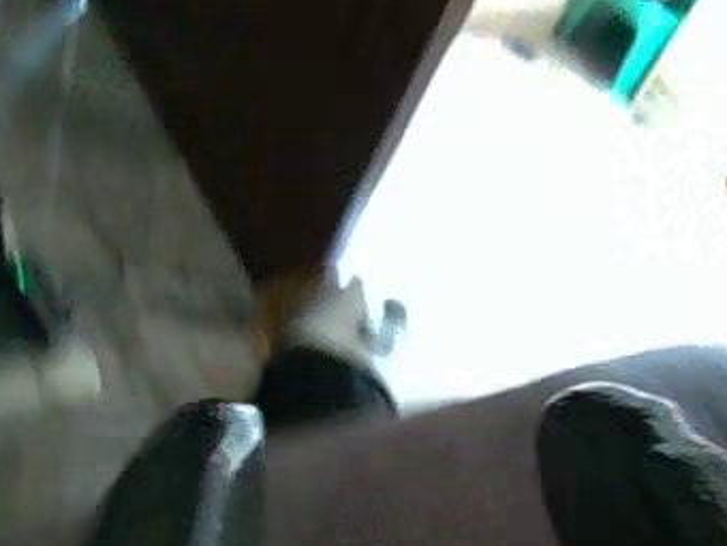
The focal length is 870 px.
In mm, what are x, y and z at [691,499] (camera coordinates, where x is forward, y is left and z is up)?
(69, -27, -19)

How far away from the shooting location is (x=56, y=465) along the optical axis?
72.8 cm

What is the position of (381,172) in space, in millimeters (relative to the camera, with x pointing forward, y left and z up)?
(1111, -23, 125)

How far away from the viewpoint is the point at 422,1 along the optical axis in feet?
3.28

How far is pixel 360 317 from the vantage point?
1.02m

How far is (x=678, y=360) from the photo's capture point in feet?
2.04

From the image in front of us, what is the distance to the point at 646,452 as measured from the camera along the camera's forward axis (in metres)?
0.08

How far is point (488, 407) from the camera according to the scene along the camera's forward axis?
48.8cm

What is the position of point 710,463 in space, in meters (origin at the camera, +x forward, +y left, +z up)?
(0.074, -0.030, -0.017)

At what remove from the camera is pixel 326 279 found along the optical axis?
3.721 feet

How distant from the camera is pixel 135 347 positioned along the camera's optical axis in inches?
45.76

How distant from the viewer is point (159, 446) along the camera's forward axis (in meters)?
0.08
